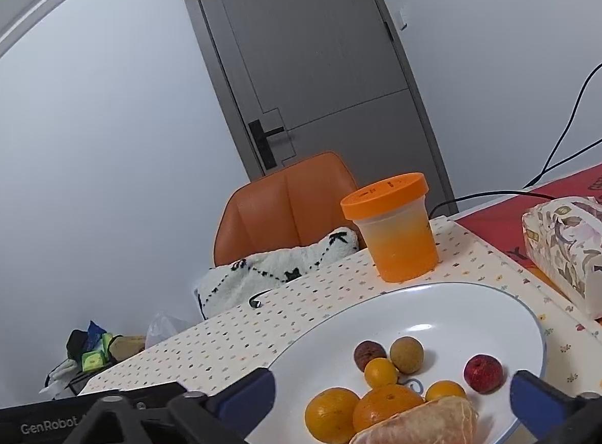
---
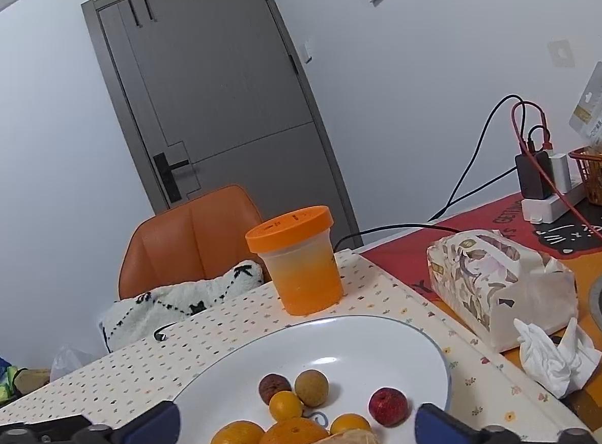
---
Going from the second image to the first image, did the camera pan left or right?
left

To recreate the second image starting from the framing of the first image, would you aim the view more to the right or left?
right

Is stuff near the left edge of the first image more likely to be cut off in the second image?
yes

